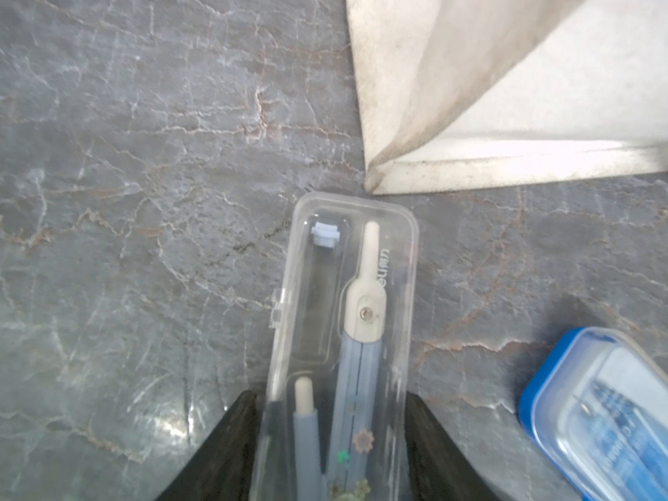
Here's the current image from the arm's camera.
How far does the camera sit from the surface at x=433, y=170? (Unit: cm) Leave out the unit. 11
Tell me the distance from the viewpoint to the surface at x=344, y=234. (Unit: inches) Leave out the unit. 4
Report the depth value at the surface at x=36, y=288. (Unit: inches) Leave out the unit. 4
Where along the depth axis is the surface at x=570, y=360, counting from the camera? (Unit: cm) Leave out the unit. 10
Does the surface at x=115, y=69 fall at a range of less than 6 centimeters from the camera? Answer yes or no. no
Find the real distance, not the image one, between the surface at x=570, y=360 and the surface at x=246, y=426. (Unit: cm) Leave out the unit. 11
